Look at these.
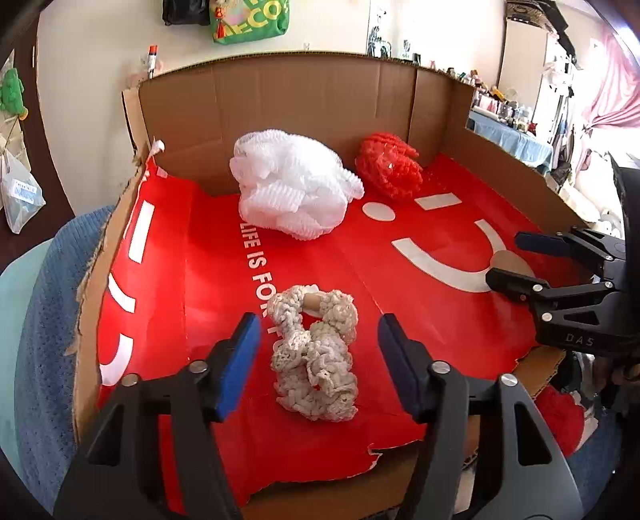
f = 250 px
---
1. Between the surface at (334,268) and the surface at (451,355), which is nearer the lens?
the surface at (451,355)
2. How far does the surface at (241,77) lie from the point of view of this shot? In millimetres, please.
approx. 162 millimetres
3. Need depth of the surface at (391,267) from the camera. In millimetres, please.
approx. 172 millimetres
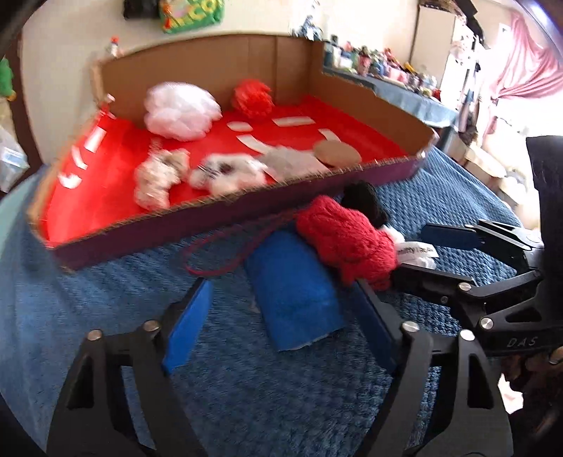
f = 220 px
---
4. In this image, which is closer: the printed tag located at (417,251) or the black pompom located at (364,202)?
the printed tag
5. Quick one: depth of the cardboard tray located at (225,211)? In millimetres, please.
approx. 130 millimetres
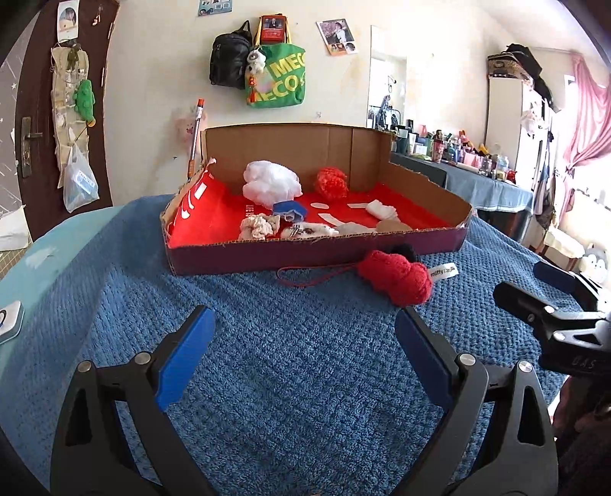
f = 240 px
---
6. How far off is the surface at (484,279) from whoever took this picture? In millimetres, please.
approx. 223 millimetres
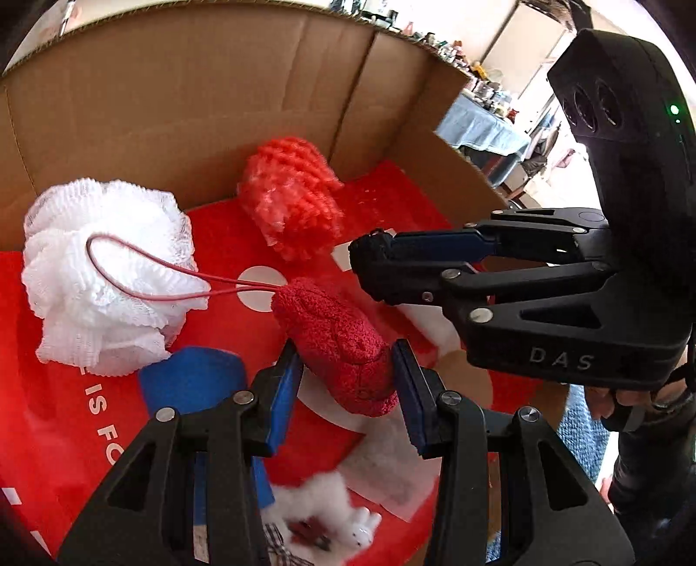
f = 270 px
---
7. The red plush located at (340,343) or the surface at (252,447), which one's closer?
the surface at (252,447)
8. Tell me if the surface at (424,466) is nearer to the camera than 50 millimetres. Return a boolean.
false
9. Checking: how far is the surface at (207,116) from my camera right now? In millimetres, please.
approx. 113 millimetres
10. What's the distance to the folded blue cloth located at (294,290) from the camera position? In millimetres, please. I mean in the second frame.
approx. 116 millimetres
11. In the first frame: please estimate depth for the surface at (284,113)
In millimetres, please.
approx. 200 millimetres
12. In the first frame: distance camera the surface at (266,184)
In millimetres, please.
approx. 155 millimetres
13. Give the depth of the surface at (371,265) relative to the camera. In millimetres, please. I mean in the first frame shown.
approx. 172 millimetres
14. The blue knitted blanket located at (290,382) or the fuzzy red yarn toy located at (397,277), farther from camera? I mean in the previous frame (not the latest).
the fuzzy red yarn toy
